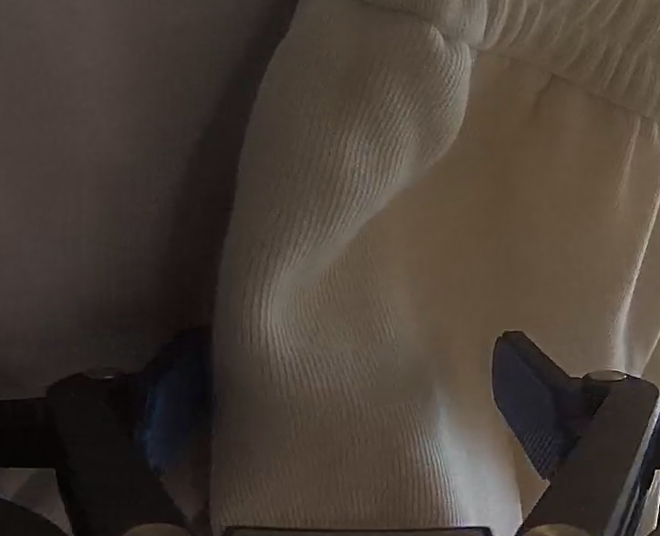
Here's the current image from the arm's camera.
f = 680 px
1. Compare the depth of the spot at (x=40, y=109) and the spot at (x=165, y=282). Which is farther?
The spot at (x=165, y=282)
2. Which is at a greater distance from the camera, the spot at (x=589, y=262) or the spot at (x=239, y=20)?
The spot at (x=589, y=262)
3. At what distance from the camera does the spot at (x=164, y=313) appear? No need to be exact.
13 cm
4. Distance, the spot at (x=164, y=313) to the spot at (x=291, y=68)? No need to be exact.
5 cm
